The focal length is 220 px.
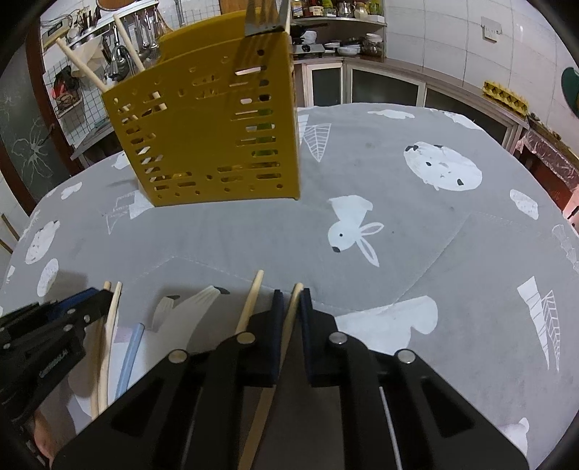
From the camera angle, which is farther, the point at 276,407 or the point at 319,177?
the point at 319,177

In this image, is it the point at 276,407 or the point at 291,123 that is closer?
the point at 276,407

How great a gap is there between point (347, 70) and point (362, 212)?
54.10 inches

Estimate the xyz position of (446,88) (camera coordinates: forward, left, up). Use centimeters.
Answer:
(66.2, -72.4, 69.3)

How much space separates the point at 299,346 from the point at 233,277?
6.0 centimetres

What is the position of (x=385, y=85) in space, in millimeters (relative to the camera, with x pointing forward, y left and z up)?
(945, -534, 850)

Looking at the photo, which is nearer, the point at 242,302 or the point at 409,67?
the point at 242,302

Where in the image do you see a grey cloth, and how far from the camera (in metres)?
[398, 235], 0.147 metres

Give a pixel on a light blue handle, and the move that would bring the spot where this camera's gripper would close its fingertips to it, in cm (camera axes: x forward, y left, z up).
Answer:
[130, 357], offset (-2.6, 10.6, -4.3)

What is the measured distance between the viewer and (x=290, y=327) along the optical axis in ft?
0.375

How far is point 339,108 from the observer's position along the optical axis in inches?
11.55

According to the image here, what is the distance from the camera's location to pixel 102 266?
0.504ft

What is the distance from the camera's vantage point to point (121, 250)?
6.45 inches

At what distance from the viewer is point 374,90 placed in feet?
3.403

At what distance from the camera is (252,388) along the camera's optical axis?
95 millimetres

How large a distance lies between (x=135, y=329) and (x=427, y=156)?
320mm

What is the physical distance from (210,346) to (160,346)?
0.118 ft

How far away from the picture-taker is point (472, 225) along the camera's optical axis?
145 millimetres

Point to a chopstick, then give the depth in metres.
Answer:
(289, 325), 0.115 metres

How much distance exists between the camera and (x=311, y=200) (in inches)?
6.98
